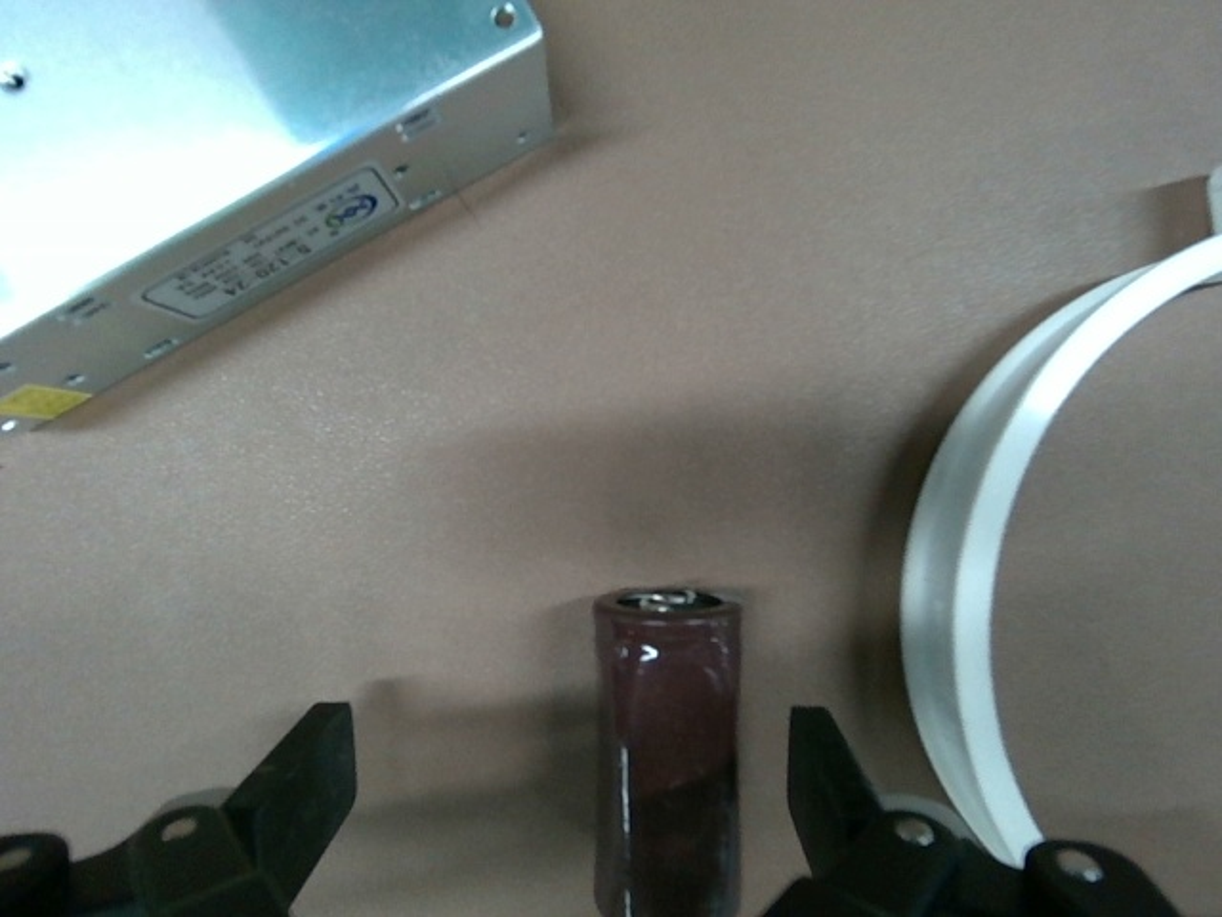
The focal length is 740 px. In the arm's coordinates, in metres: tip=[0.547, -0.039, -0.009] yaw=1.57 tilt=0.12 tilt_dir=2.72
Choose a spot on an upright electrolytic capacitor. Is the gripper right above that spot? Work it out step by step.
Upright electrolytic capacitor: at (667, 747)
Where the gripper would land: (570, 746)
Error right in the picture ≈ 0.019 m
Error up in the picture ≈ 0.009 m
Picture right, in the arm's axes = (cos(yaw), sin(yaw)) = (cos(1.57), sin(1.57)) = (0.001, 1.000)
Picture up, in the arm's axes = (-sin(yaw), cos(yaw)) = (-1.000, 0.001)
Move = error right · picture right + error up · picture up = 0.019 · (0.001, 1.000) + 0.009 · (-1.000, 0.001) = (-0.009, 0.019) m
Target = tip + move = (0.547, -0.039) + (-0.009, 0.019) = (0.538, -0.020) m
Distance to move = √((-0.009)² + 0.019²) = 0.021 m
Lined up (within 0.02 m)? 0.021 ≥ 0.02, so no
